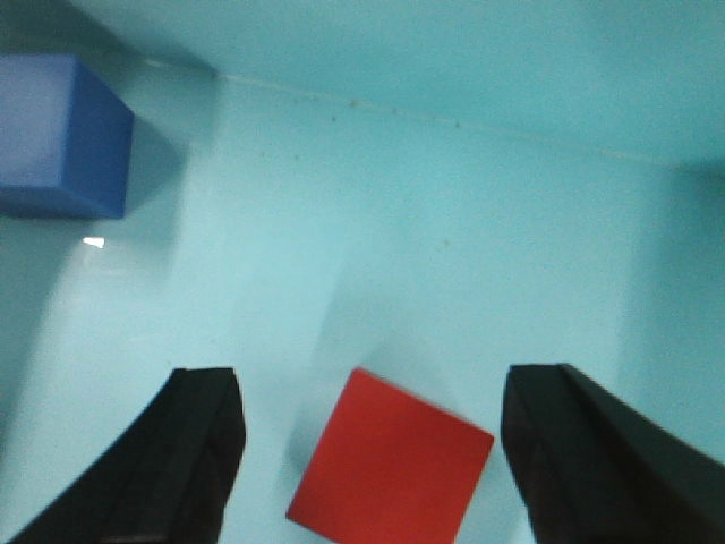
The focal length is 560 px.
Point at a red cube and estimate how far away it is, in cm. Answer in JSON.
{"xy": [393, 473], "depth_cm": 13.0}
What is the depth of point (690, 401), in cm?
16.9
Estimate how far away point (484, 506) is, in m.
0.164
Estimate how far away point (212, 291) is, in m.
0.176
